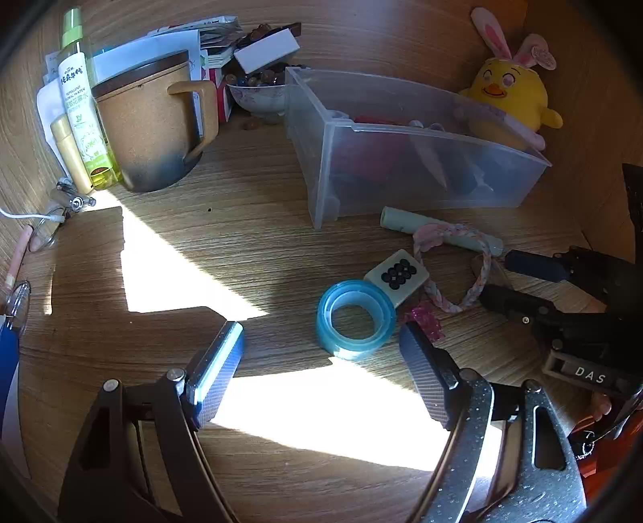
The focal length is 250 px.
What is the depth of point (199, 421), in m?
0.058
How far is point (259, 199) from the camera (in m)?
0.182
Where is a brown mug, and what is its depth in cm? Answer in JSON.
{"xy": [146, 106], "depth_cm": 11.7}
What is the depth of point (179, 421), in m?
0.049
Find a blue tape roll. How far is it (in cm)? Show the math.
Location: (360, 293)
Endpoints: (324, 348), (381, 290)
Apparent size = sqrt((381 - 324)**2 + (348 - 290)**2) = 81 px
True size ~ 4.1 cm
Distance from the camera = focal length * true size / apparent size = 250 * 4.1 / 81 = 12.7 cm
